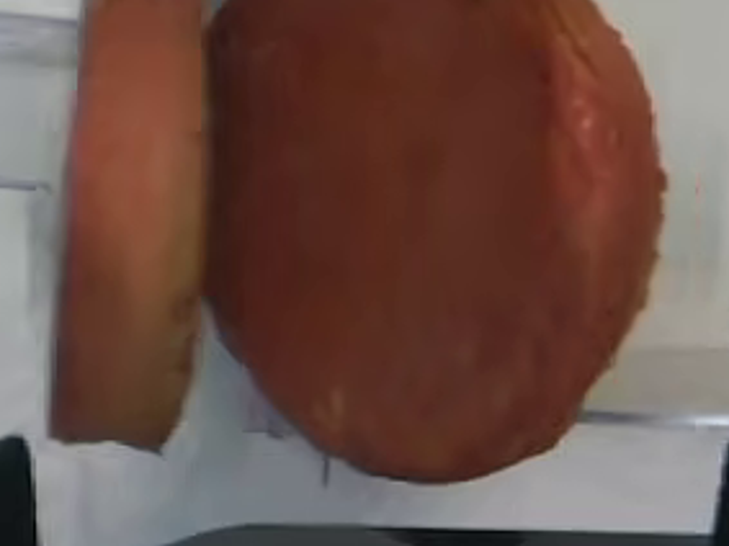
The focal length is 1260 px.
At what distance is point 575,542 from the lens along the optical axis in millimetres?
311

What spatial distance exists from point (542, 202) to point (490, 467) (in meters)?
0.05

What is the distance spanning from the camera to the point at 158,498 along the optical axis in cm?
27.5

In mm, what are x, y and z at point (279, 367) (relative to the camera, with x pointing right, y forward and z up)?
(-15, 227, -17)

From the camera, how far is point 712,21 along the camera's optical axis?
275mm

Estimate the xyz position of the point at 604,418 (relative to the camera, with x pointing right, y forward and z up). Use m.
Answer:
(0.051, 0.272, -0.031)

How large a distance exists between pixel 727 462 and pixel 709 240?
0.579 ft

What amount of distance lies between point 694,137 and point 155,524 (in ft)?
0.48

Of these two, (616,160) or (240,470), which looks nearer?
(616,160)

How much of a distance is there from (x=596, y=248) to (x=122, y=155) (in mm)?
72

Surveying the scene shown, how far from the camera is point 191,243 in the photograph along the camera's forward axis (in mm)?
163

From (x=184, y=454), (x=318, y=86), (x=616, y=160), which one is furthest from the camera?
(x=184, y=454)

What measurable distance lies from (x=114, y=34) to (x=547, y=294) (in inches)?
2.97

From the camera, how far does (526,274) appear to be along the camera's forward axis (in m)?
0.19

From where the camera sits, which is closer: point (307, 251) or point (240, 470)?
point (307, 251)

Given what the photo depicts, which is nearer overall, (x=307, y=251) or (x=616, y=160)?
(x=616, y=160)

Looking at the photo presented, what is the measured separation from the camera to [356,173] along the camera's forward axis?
0.21 metres

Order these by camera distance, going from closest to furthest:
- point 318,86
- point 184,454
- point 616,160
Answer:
point 616,160
point 318,86
point 184,454

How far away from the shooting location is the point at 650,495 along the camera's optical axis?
0.977ft

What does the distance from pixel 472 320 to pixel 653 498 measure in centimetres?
12.0

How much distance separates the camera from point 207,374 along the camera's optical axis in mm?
270

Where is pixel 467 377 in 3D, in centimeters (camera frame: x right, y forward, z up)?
(1.6, 20.2, -1.7)

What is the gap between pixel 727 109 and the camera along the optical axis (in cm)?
28.0
